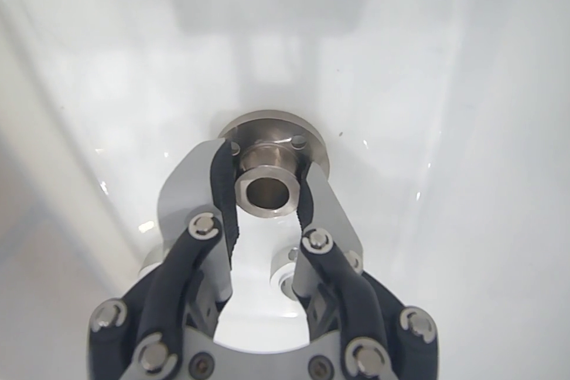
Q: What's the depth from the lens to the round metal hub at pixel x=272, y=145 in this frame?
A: 0.122 meters
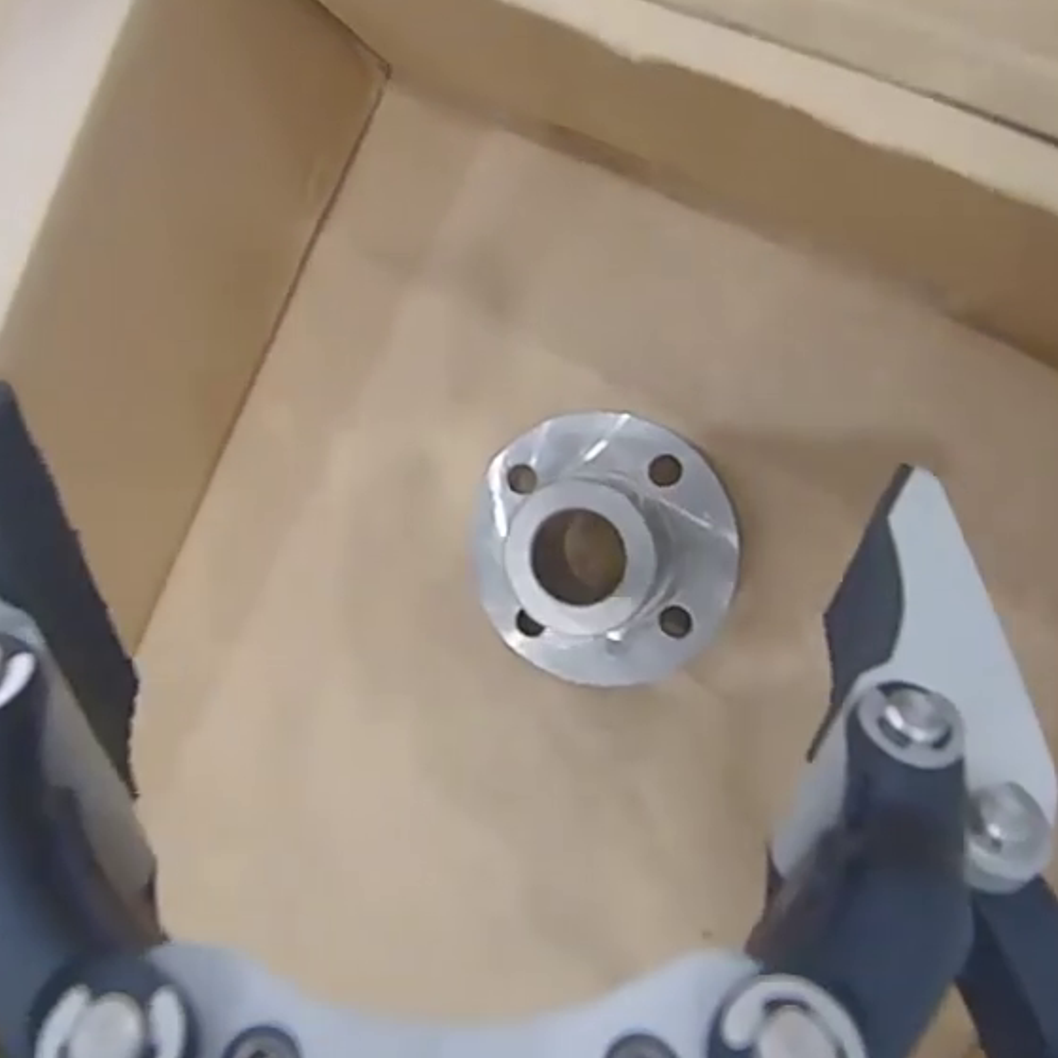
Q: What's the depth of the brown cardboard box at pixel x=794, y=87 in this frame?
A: 0.114 meters
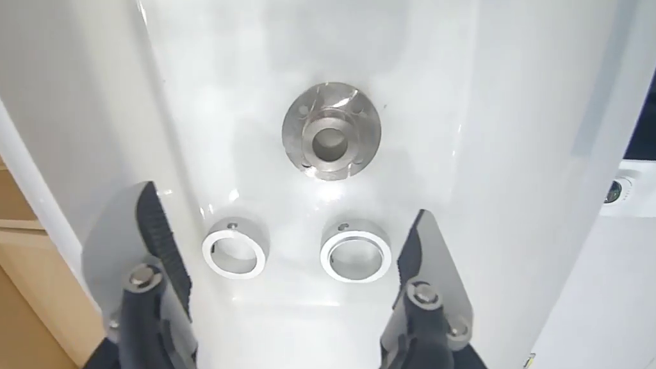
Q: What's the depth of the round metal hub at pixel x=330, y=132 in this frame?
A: 0.161 meters
